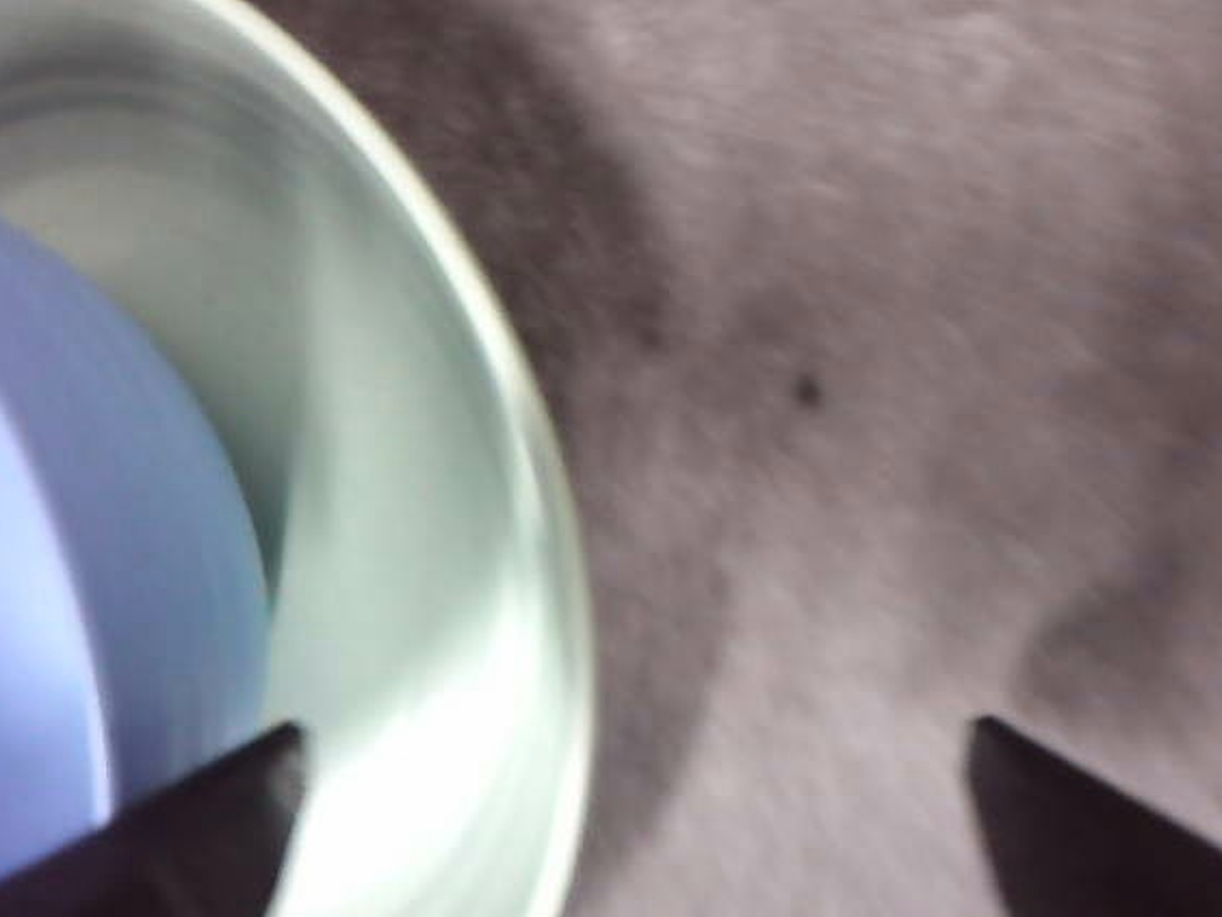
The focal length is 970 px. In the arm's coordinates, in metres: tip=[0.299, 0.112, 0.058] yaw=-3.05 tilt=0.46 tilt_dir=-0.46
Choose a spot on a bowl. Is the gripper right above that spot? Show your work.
Bowl: pixel (157, 137)
Where the gripper would land: (707, 691)
Error right in the picture ≈ -0.093 m
Error up in the picture ≈ 0.085 m
Picture right, in the arm's axes = (cos(yaw), sin(yaw)) = (cos(-3.05), sin(-3.05)) = (-0.996, -0.091)
Picture up, in the arm's axes = (-sin(yaw), cos(yaw)) = (0.091, -0.996)
Move = error right · picture right + error up · picture up = -0.093 · (-0.996, -0.091) + 0.085 · (0.091, -0.996) = (0.100, -0.076) m
Goal = tip + move = (0.299, 0.112) + (0.100, -0.076) = (0.399, 0.036) m
Distance to move = √(0.100² + (-0.076)²) = 0.126 m
Lined up (within 0.02 m)? 0.126 ≥ 0.02, so no
